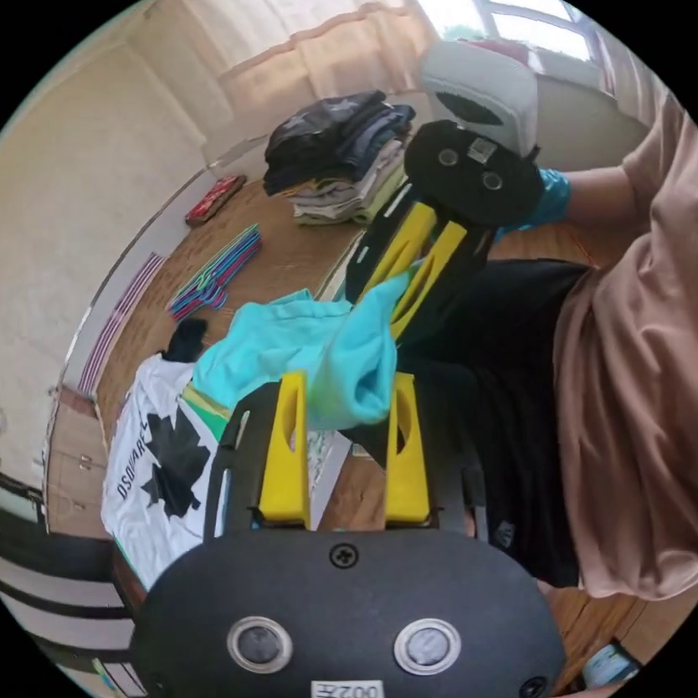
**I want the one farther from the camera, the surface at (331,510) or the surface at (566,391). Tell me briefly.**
The surface at (331,510) is deeper.

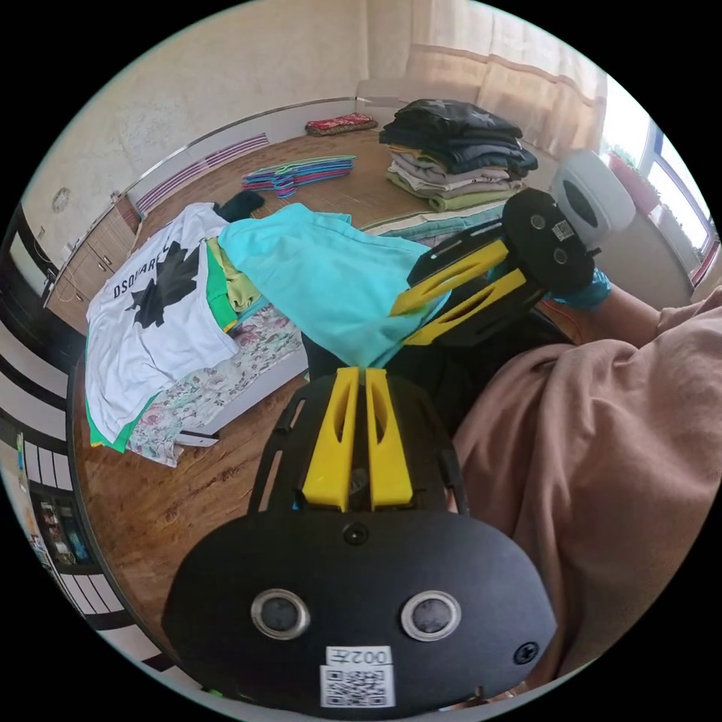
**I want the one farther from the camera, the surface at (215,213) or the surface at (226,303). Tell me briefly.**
The surface at (215,213) is deeper.

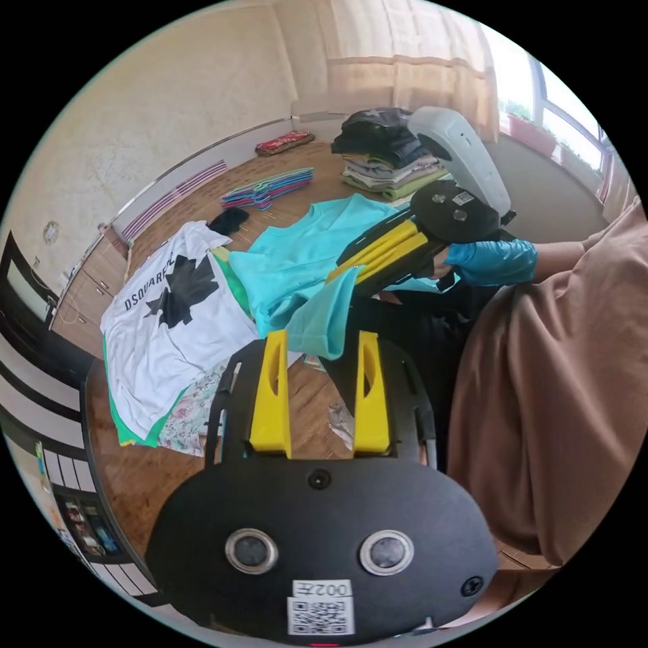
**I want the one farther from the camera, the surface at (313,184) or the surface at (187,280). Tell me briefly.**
The surface at (313,184) is deeper.

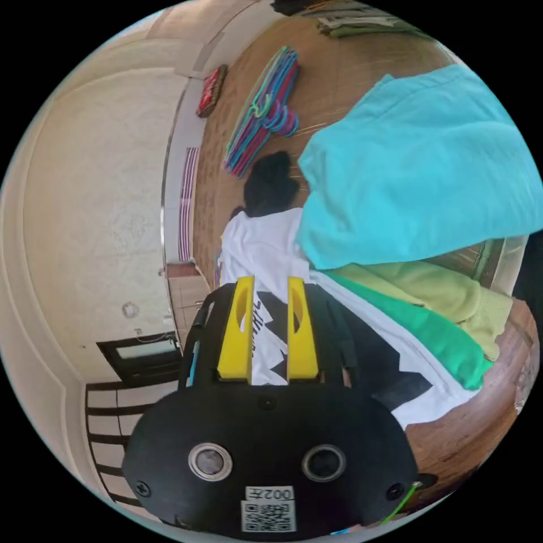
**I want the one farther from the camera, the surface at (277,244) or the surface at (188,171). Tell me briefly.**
The surface at (188,171) is deeper.

